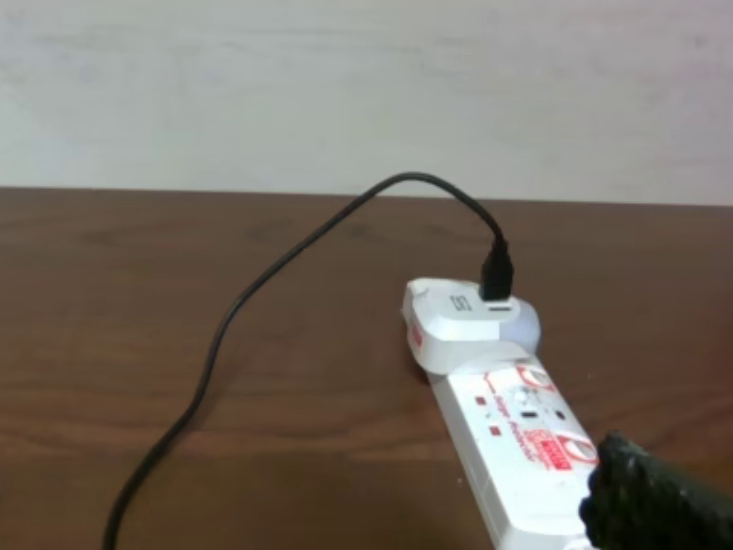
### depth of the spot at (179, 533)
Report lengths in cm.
~27.0 centimeters.

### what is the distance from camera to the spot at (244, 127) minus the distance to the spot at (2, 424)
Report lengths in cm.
~27.4 centimeters.

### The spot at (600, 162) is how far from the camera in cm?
~66.7 centimeters.

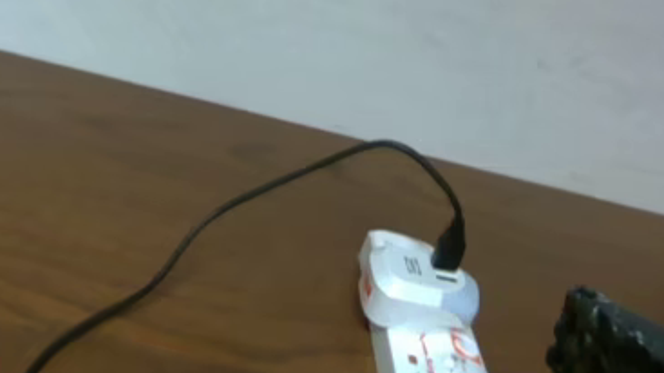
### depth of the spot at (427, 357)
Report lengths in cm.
~36.6 centimeters.

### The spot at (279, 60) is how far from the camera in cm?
~61.0 centimeters.

